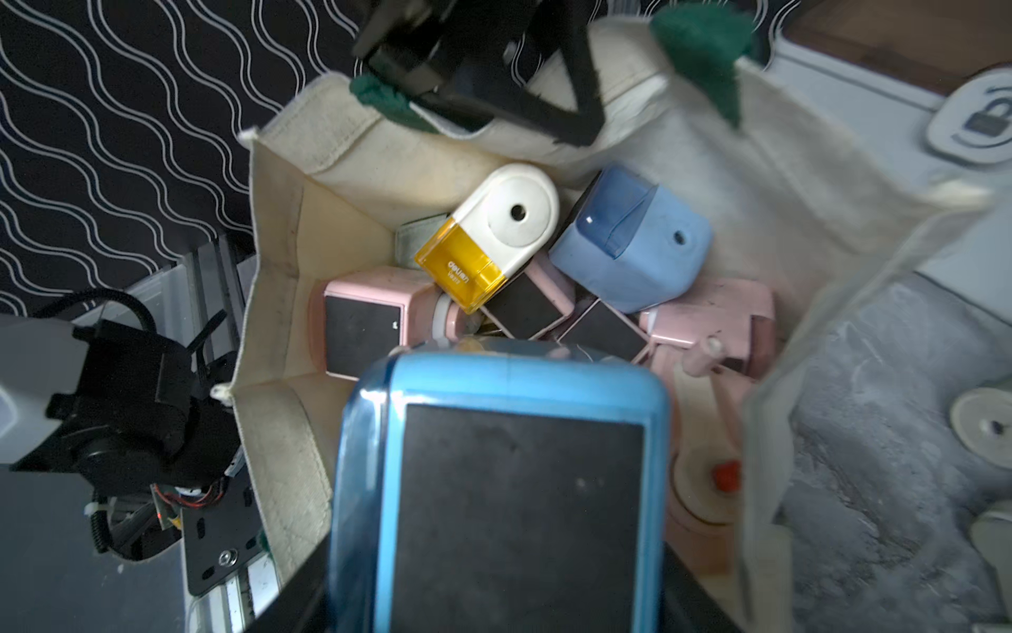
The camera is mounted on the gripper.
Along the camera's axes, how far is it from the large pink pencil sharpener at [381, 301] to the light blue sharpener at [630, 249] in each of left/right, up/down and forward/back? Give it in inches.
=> Right by 5.5 inches / up by 1.1 inches / forward by 0.7 inches.
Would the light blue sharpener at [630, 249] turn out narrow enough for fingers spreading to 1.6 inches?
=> No.
